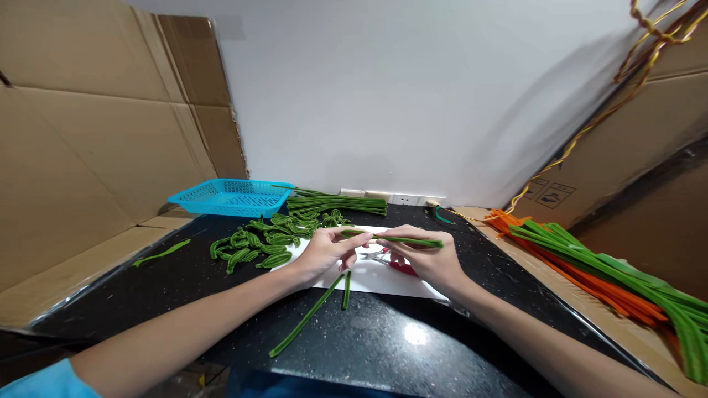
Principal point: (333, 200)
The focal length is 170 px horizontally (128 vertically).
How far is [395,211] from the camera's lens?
543 mm

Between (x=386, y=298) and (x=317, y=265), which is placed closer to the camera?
(x=317, y=265)

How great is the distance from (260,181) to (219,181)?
0.456 ft

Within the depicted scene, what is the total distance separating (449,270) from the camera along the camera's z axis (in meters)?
0.224

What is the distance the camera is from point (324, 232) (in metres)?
0.285

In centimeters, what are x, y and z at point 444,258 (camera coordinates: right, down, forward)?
(14.9, 10.4, 23.1)

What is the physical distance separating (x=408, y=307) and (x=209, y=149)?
2.289 ft

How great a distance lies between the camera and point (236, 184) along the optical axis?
0.596m

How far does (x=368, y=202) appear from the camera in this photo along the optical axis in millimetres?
526

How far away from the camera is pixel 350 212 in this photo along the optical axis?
0.517m

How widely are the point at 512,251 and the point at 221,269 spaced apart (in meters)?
0.604

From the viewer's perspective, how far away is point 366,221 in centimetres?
48.2

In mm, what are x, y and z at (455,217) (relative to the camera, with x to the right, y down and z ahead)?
(366, 74, 521)

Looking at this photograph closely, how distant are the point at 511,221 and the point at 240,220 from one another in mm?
695

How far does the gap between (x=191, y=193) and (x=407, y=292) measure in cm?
62.0

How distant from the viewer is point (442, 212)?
0.542 meters

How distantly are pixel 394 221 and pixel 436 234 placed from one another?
24.9 cm

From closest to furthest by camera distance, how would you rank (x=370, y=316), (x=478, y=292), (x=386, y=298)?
(x=478, y=292), (x=370, y=316), (x=386, y=298)

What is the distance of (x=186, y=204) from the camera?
46.5 centimetres

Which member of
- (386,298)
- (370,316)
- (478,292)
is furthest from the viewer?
(386,298)

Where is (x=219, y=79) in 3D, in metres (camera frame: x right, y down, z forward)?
(-0.271, -0.377, 0.410)

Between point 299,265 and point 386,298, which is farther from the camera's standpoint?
point 386,298

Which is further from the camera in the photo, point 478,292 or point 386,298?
point 386,298
